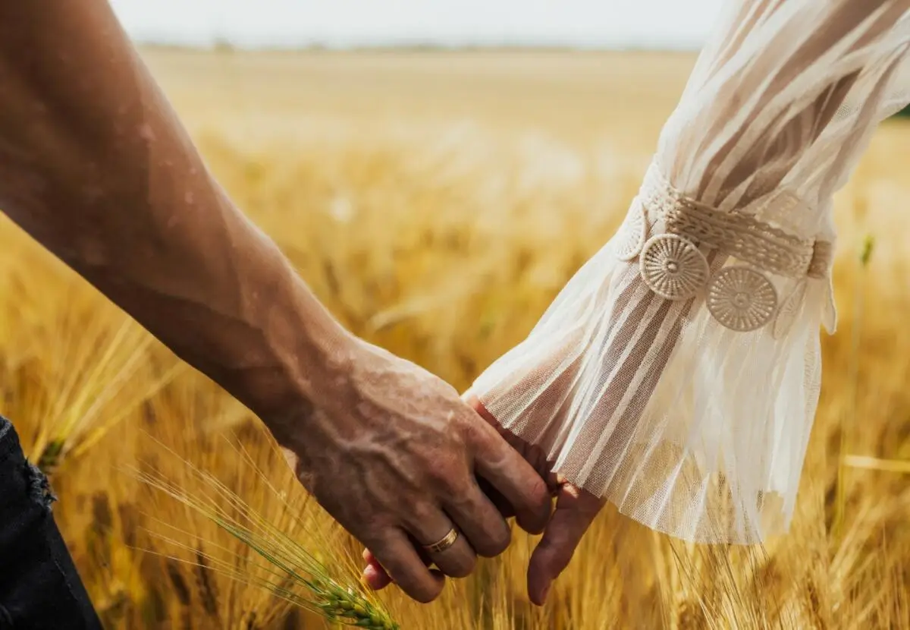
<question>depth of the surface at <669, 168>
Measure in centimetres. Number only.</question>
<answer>72.3</answer>
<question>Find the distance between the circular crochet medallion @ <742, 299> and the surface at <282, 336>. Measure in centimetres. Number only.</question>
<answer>24.8</answer>
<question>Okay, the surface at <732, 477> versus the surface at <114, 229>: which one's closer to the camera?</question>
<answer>surface at <114, 229></answer>
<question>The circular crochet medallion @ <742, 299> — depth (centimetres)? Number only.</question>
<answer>71.9</answer>
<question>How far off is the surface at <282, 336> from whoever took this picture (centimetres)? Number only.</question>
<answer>68.1</answer>
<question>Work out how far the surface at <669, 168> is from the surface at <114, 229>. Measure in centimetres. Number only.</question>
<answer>29.9</answer>
